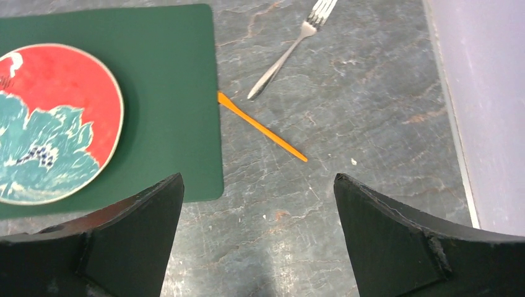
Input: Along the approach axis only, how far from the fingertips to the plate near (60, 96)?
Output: approximately 20.9 cm
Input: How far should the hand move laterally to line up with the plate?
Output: left: 27.7 cm
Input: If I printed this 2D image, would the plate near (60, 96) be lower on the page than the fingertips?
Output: no
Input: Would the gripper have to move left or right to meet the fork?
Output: right
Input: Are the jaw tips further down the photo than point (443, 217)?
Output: no
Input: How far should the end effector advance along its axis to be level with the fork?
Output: approximately 32.3 cm
